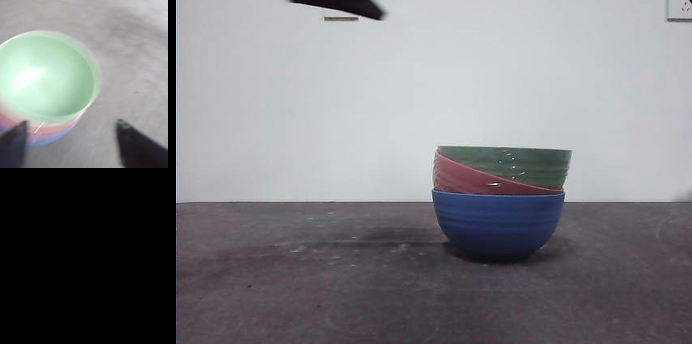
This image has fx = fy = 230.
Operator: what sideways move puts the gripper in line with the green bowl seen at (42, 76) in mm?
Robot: 43 mm left
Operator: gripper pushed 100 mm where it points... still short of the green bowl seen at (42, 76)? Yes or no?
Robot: yes
